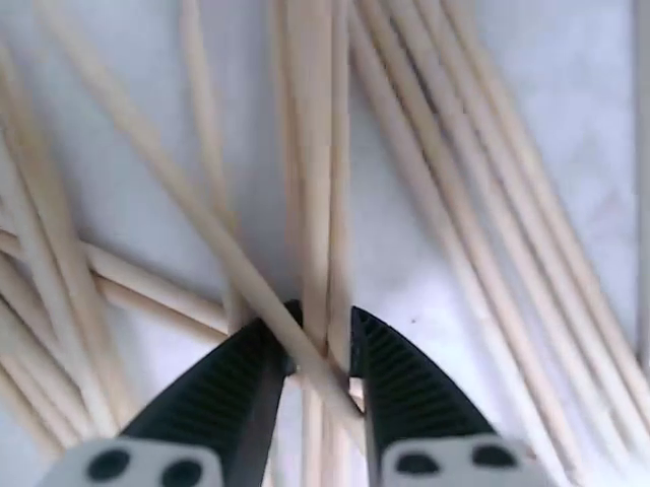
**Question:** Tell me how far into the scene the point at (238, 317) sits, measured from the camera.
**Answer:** 12.2 cm

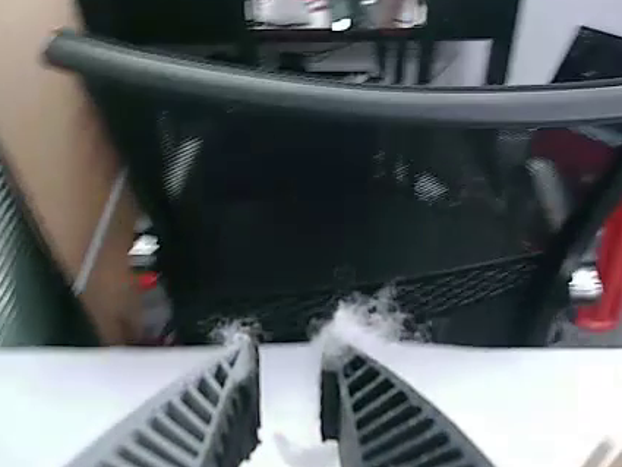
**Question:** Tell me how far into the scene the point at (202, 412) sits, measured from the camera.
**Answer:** 10.5 cm

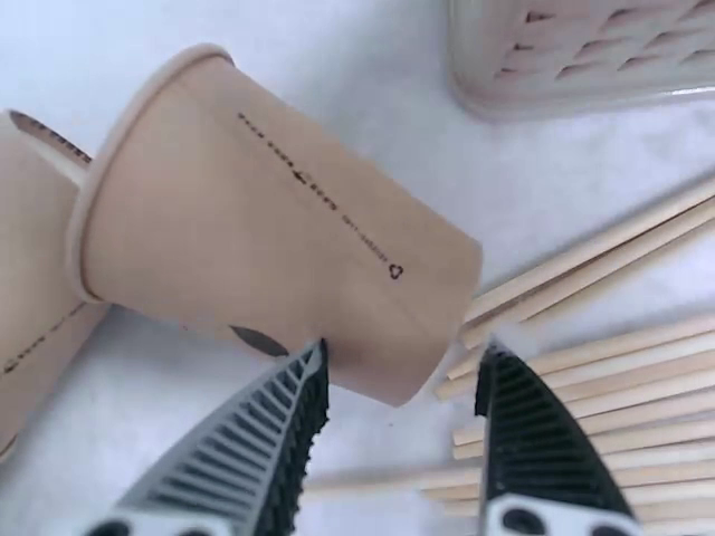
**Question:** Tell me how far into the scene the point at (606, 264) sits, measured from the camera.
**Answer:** 16.3 cm

